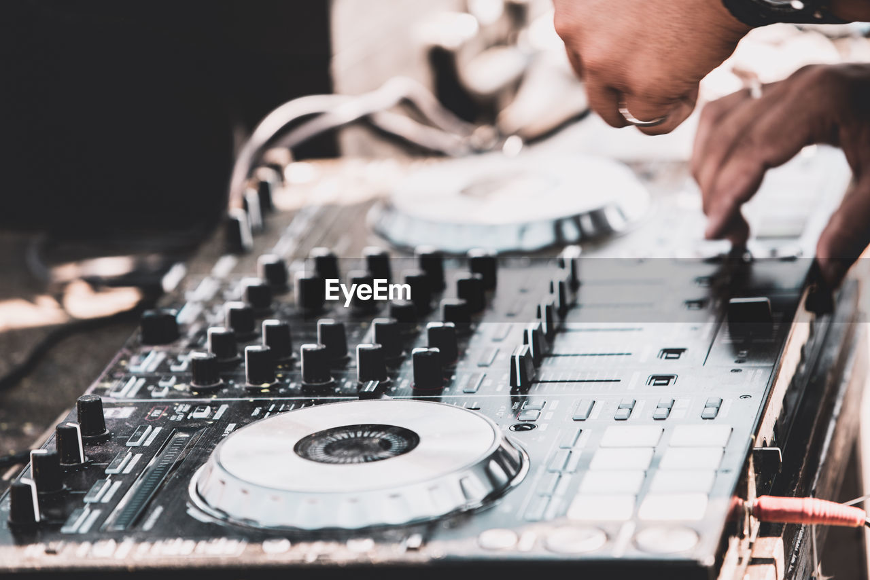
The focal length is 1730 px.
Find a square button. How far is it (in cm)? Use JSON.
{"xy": [673, 507], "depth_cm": 75.7}
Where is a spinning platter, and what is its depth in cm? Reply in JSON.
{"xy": [357, 465], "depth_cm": 78.9}
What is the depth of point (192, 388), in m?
0.917
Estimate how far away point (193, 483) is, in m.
0.808
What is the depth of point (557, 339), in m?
0.958
